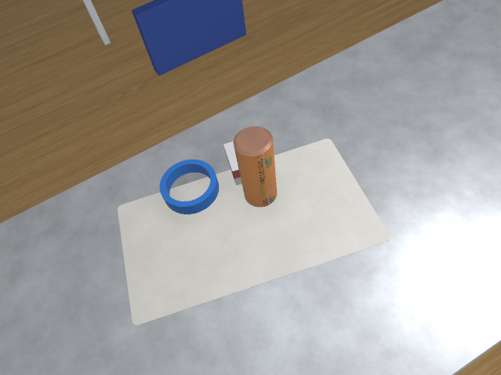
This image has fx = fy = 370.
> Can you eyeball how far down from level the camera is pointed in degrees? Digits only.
55
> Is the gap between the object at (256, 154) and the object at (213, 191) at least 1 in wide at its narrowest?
yes
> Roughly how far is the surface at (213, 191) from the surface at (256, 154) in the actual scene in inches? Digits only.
5
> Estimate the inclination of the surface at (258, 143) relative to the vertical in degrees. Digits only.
90
